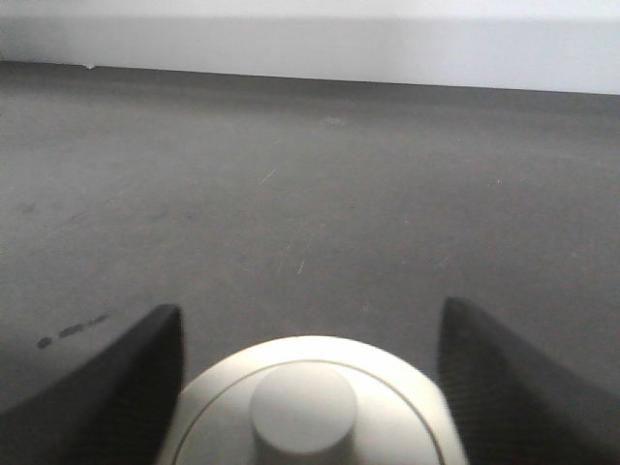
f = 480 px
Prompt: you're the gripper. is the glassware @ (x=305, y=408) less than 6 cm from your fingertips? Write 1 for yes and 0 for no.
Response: 1

